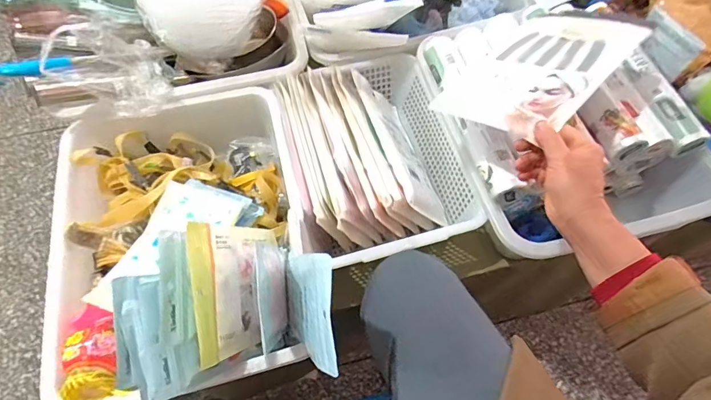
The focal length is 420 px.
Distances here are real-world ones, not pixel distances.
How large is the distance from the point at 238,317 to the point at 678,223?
2.158ft

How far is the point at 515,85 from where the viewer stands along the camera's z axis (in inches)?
21.11

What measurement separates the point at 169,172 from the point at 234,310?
0.336 metres

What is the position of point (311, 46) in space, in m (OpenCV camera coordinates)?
(-0.082, -0.283, 0.777)

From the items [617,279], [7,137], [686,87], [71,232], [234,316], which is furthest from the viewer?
[7,137]

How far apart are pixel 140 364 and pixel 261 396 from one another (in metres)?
0.631

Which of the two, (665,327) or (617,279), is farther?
(617,279)

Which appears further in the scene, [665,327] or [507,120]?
[507,120]

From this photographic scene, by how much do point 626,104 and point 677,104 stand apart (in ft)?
0.255

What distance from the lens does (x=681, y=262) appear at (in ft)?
1.302

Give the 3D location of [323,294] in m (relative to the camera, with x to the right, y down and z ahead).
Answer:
(-0.031, 0.093, 0.418)

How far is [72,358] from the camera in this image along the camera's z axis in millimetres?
506

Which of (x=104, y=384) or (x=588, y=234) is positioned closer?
(x=588, y=234)

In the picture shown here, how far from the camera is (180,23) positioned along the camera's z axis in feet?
2.263

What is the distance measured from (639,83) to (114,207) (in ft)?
2.774

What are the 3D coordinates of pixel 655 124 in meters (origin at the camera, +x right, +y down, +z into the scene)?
(0.438, -0.110, 0.615)

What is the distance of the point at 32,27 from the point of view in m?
0.720

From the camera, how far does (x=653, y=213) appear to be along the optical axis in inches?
27.77

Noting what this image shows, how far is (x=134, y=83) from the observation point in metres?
0.685

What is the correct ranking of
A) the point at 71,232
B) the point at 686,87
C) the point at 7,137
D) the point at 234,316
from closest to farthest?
the point at 234,316
the point at 71,232
the point at 686,87
the point at 7,137

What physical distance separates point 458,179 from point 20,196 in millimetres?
1318

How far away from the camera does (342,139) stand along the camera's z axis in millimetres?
658

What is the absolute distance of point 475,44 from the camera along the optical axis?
70.0 centimetres
